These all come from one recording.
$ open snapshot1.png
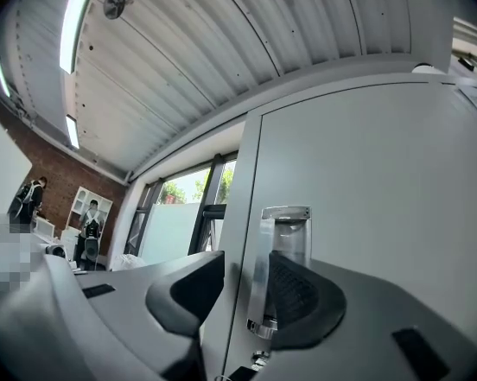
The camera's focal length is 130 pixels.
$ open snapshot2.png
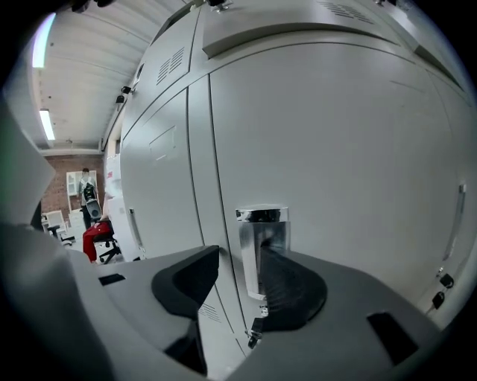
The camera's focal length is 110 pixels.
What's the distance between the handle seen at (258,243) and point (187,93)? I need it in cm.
About 17.6 cm.

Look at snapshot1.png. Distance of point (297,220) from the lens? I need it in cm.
About 10.0 cm.

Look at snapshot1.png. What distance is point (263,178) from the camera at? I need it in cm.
12.6 cm.

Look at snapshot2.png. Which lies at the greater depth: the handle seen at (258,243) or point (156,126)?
Probably point (156,126).

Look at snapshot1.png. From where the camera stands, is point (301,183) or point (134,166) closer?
That's point (301,183).

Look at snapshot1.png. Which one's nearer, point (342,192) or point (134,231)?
Closer: point (342,192)

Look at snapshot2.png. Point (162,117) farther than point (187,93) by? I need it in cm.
The gap is 2.1 cm.

